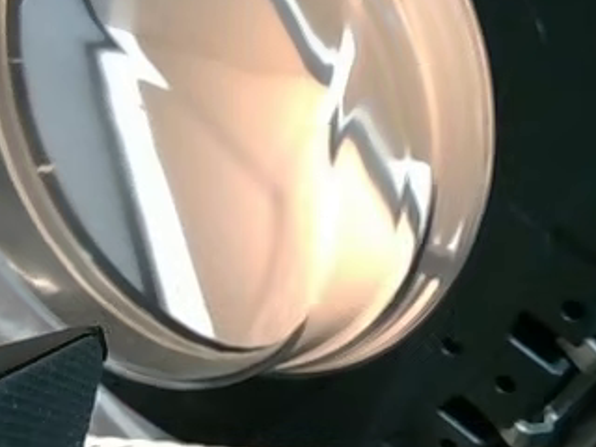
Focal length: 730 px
The estimated depth of the spot at x=88, y=108 from the camera is 15.6 inches.
The distance from the camera to the spot at x=203, y=243 is 14.8 inches.
Measured point to point, the spot at x=43, y=164 and the spot at x=492, y=269 are 10.1 inches apart.
In this image, the depth of the spot at x=492, y=269 is roughly 12.7 inches.
From the look of it, the spot at x=43, y=164 is 16.7 inches from the camera.
Along the viewing axis, the spot at x=369, y=395 lies beyond the spot at x=438, y=140 by 3.3 inches.
The distance from the camera to the spot at x=325, y=224 comes out to 12.8 inches.
